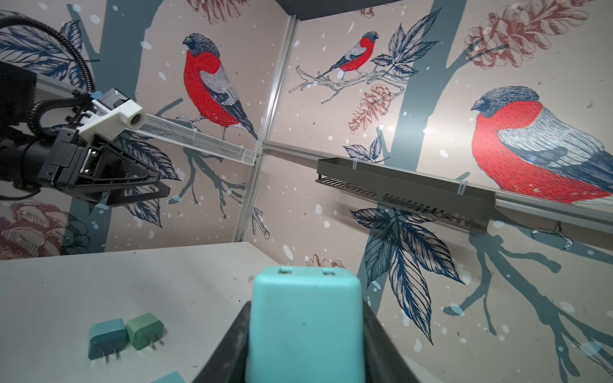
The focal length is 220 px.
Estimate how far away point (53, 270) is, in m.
0.464
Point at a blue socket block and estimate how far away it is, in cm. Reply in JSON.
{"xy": [107, 333], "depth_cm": 33.5}
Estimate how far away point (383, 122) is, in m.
0.687
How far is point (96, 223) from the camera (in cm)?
61.1
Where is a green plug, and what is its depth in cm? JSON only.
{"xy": [145, 327], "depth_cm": 36.6}
